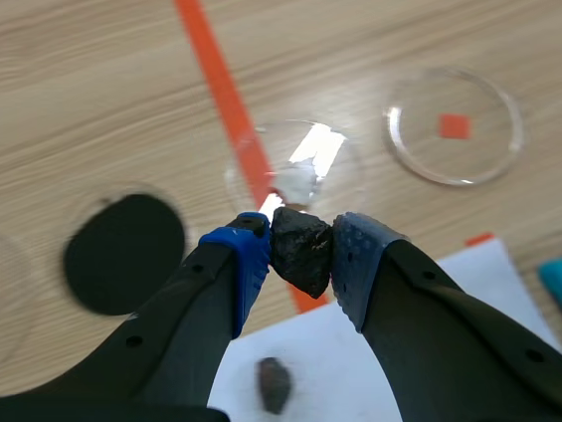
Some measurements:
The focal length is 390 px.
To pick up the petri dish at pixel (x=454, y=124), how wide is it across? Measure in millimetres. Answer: 94
